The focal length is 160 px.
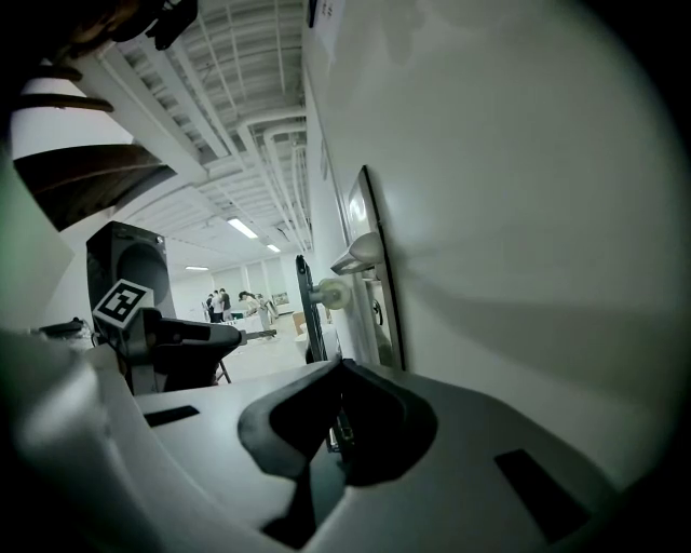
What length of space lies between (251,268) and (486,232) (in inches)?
227.80

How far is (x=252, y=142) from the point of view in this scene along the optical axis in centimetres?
98.9

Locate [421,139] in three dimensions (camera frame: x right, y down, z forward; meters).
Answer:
(0.057, -0.104, 0.092)

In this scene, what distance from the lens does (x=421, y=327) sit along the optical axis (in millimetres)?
158

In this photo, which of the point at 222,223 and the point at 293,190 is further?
the point at 222,223

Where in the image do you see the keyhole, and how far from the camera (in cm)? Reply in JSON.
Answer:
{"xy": [375, 312], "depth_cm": 24.7}

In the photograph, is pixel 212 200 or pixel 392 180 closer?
pixel 392 180

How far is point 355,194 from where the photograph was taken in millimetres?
226

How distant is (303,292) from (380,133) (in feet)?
1.63

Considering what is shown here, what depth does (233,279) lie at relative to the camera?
15.772 feet

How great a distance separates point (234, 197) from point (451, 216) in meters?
2.79

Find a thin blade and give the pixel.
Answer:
(258,335)

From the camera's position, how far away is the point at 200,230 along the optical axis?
2.51 metres

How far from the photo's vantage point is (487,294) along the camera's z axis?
78mm

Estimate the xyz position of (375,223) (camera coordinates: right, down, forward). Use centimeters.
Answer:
(4.0, -7.4, 20.1)

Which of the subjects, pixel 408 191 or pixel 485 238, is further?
pixel 408 191

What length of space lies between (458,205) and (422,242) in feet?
0.15

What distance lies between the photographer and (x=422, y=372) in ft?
0.54

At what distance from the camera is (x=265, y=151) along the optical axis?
3.993 feet
